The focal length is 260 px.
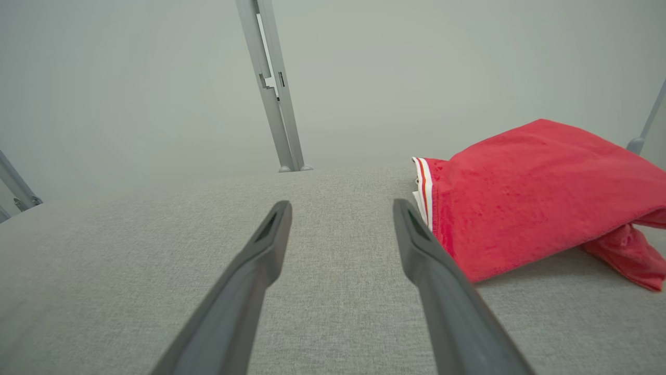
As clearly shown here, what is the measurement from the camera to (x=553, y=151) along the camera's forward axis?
239 mm

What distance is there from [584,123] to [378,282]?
767 mm

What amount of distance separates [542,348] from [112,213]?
0.548 m

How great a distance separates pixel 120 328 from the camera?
0.218 m

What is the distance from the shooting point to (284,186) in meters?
0.401

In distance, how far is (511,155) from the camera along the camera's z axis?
0.842 ft

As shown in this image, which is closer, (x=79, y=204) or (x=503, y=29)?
(x=79, y=204)

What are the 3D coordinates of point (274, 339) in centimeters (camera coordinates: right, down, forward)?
(-4.4, 11.7, 19.6)

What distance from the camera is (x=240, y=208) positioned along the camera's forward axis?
0.359m

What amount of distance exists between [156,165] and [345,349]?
871 mm

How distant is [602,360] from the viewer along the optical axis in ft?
0.507

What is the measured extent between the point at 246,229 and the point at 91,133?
2.686 feet

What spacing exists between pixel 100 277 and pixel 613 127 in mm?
1075

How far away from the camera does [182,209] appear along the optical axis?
380 mm

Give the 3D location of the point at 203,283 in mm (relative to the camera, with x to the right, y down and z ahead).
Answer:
(-124, 93, 248)

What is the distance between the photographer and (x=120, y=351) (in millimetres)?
202

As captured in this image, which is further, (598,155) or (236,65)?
(236,65)

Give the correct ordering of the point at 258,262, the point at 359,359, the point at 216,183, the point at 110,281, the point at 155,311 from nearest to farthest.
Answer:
the point at 258,262, the point at 359,359, the point at 155,311, the point at 110,281, the point at 216,183

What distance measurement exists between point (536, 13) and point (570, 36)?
0.099 meters

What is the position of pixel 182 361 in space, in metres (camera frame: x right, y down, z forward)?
(-0.030, 0.035, 0.051)

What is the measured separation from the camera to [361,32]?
57.5cm

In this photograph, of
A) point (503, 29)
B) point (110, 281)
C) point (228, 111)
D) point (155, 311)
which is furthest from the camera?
point (228, 111)
